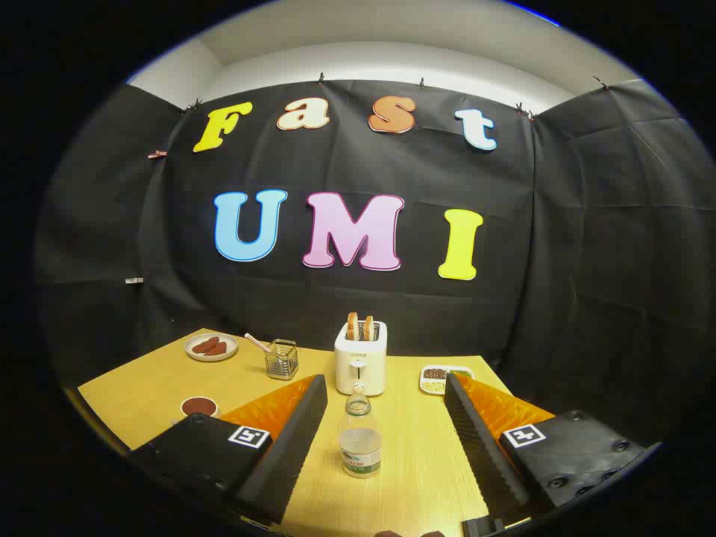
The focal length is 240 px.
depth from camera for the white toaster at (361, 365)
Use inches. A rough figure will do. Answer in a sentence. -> Seen from the camera, the white toaster at (361, 365) lies at a depth of 19 in.
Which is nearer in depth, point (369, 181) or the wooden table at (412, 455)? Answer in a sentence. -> Weighing point (369, 181) against the wooden table at (412, 455) for camera distance, the nearer is the wooden table at (412, 455).
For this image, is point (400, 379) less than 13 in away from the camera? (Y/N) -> N
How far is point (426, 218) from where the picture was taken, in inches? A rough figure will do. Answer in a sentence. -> Point (426, 218) appears at a camera distance of 32 in.
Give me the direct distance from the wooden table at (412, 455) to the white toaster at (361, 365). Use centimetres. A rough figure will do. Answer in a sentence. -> The distance of the wooden table at (412, 455) from the white toaster at (361, 365) is about 24 cm.
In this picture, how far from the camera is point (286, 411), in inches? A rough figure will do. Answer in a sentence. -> Point (286, 411) has a depth from the camera of 4 in.
